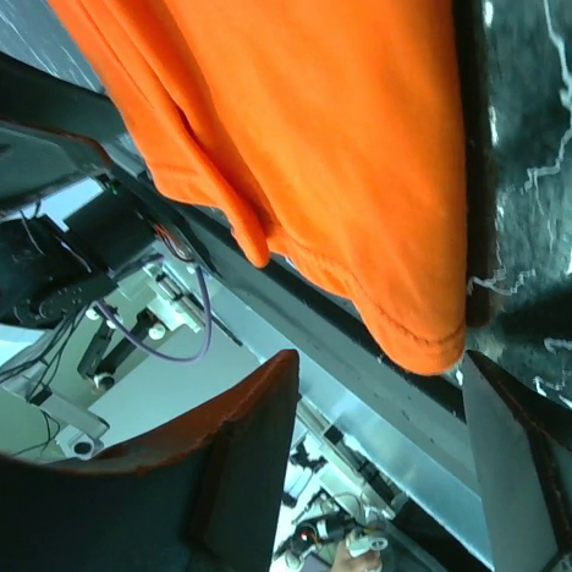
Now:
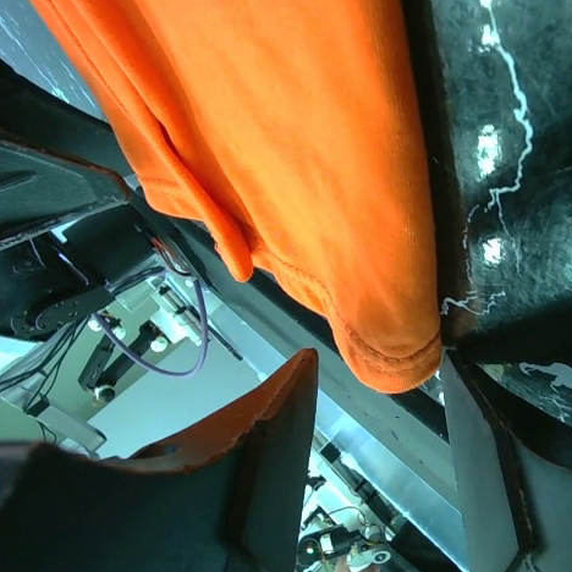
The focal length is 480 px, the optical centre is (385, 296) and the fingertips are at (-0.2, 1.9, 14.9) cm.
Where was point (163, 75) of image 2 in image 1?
[182, 60]
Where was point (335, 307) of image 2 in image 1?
[362, 288]
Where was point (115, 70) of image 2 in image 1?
[135, 56]
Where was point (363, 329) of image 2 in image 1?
[393, 309]
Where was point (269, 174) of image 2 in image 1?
[291, 158]
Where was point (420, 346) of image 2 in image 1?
[449, 329]
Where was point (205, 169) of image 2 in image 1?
[224, 154]
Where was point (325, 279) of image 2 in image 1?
[349, 262]
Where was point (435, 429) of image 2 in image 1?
[448, 407]
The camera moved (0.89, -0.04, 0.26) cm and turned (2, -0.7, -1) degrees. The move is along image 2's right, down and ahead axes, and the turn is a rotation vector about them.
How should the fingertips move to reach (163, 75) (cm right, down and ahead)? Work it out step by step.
Same point in image 1: (182, 60)
Lens distortion: small
Corrected for the turn = (182, 60) rotated by (-2, 0.7, 1) degrees = (196, 78)
Shift in x = 196 − 163 = 33 px
Pixels from centre = 196 − 385 = -189 px
Depth = (focal length × move right − pixels from centre × move ahead) / shift = (480 × 0.89 − (-189) × 0.26) / 33 = (427.2 − (-49.14)) / 33 = 476.34 / 33 = 14.4 cm
Right of the camera = (x − centre x) × depth / focal length = (163 − 385) × 14.4 / 480 = -6.7 cm
Down from the camera = (y − centre y) × depth / focal length = (75 − 296) × 14.4 / 480 = -6.6 cm
Offset = (right, down, depth) − fingertips = (-6.7, -6.6, 14.4) − (-0.2, 1.9, 14.9) = (-6.5, -8.5, -0.5) cm
Between the fingers? no
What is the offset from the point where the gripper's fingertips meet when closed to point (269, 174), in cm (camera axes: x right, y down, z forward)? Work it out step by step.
Same point in image 1: (291, 158)
Lens distortion: small
Corrected for the turn = (291, 158) rotated by (-2, 0.7, 1) degrees = (300, 175)
Shift in x = 300 − 269 = 31 px
Pixels from centre = 300 − 385 = -85 px
Depth = (focal length × move right − pixels from centre × move ahead) / shift = (480 × 0.89 − (-85) × 0.26) / 31 = (427.2 − (-22.1)) / 31 = 449.3 / 31 = 14.5 cm
Right of the camera = (x − centre x) × depth / focal length = (269 − 385) × 14.5 / 480 = -3.5 cm
Down from the camera = (y − centre y) × depth / focal length = (174 − 296) × 14.5 / 480 = -3.7 cm
Offset = (right, down, depth) − fingertips = (-3.5, -3.7, 14.5) − (-0.2, 1.9, 14.9) = (-3.3, -5.6, -0.4) cm
Between the fingers? no
